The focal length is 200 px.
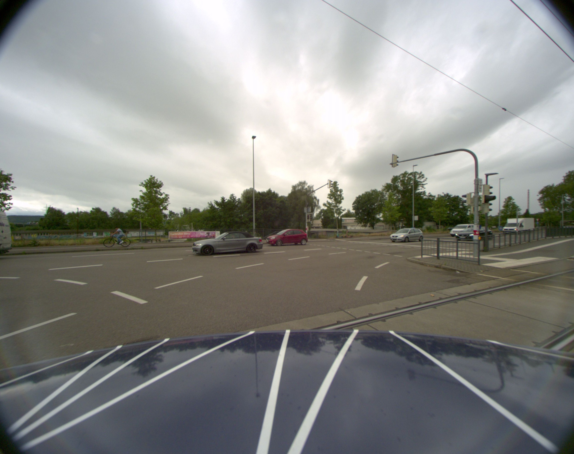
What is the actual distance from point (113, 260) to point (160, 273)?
5.66 m

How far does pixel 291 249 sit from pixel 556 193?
312ft

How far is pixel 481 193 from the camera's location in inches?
375

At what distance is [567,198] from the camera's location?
6193 cm

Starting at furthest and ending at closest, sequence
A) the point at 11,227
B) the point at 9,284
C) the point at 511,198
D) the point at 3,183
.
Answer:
1. the point at 511,198
2. the point at 3,183
3. the point at 11,227
4. the point at 9,284

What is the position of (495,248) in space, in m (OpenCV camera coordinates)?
(13.05, 1.20, 12.68)

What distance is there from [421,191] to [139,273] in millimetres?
66944

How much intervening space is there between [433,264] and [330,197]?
23.5m

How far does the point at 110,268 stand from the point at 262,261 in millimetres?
6455

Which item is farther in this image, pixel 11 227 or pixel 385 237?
pixel 385 237

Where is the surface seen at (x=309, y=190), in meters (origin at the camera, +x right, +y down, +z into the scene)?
(6.18, -10.92, 56.96)

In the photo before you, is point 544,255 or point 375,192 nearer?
point 544,255

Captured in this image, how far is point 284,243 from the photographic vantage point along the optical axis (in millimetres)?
18044

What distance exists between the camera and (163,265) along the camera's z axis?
9395 millimetres

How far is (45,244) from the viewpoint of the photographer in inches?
653

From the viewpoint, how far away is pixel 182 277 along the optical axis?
22.7ft

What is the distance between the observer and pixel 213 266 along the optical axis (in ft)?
29.0

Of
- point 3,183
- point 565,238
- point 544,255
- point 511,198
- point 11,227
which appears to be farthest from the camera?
point 511,198

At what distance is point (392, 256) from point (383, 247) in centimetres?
557

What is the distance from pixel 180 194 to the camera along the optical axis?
22.4 meters

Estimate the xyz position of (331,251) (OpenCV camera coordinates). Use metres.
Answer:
(3.11, 1.56, 14.49)

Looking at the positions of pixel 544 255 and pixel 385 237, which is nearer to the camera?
pixel 544 255

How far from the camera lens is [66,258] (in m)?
11.9
